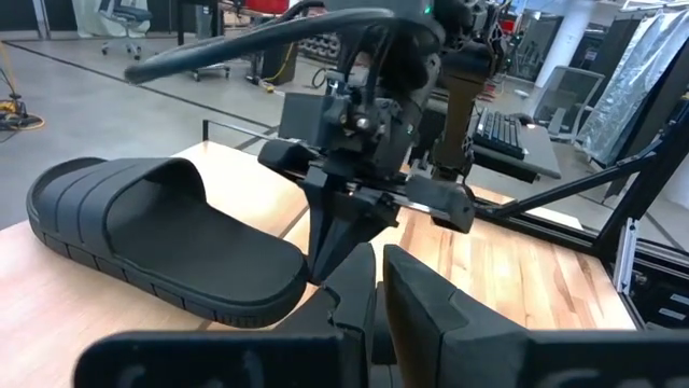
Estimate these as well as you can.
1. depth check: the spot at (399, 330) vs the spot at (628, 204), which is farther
spot at (628, 204)
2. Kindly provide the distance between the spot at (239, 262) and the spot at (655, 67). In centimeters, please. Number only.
400.8
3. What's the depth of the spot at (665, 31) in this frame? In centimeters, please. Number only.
295.6
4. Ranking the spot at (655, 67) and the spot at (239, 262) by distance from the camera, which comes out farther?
spot at (655, 67)
